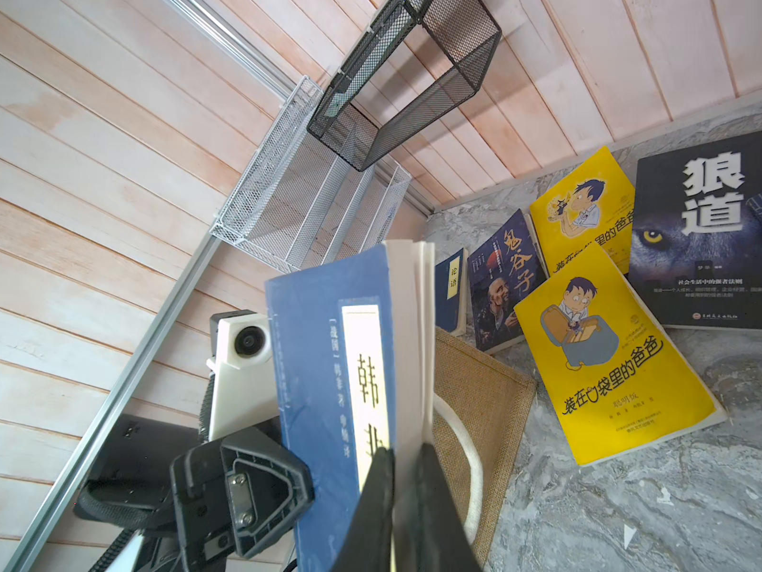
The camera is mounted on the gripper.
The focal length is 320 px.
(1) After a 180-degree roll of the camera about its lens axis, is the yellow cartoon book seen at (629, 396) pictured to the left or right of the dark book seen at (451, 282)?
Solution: left
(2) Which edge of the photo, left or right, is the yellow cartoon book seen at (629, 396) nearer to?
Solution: right
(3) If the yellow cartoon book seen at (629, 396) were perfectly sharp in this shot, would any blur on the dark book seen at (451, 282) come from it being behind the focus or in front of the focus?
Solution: behind the focus
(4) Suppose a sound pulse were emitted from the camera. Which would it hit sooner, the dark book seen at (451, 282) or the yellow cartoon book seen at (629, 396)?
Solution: the yellow cartoon book
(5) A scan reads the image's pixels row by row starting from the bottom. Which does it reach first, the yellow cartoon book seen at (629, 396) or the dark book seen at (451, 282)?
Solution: the yellow cartoon book
